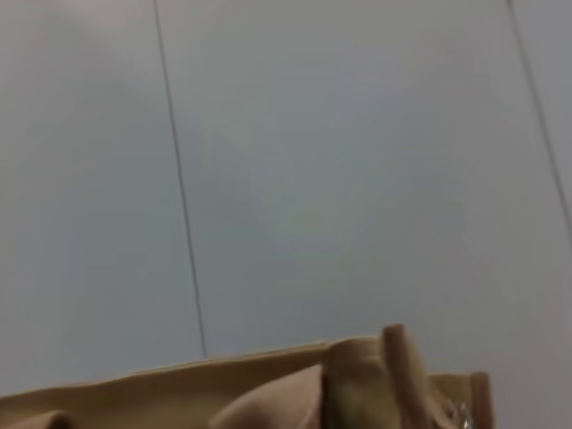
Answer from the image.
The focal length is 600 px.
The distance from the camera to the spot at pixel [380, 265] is 60 cm.
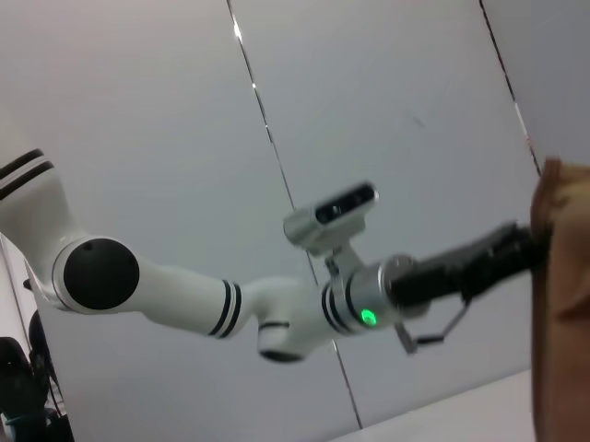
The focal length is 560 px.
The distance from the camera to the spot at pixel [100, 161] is 83 cm.
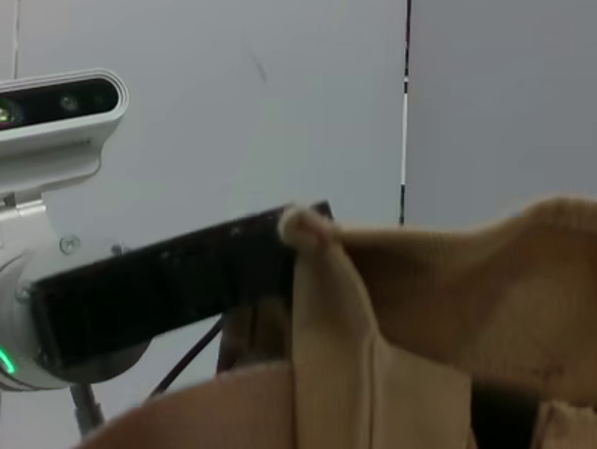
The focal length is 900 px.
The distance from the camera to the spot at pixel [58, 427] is 84 cm.
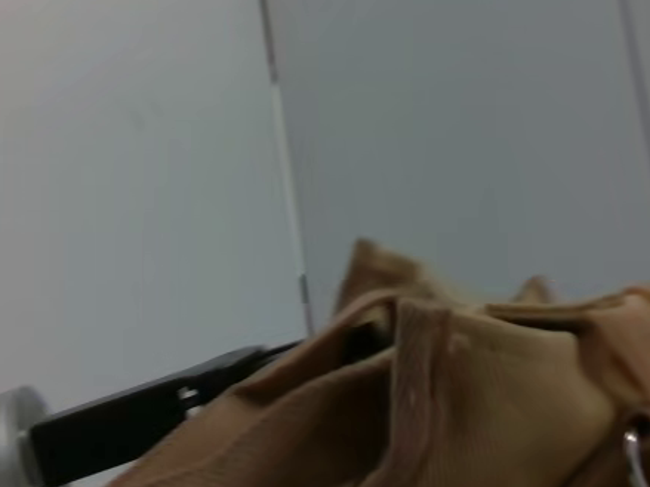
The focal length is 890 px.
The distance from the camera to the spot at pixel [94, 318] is 77 cm.
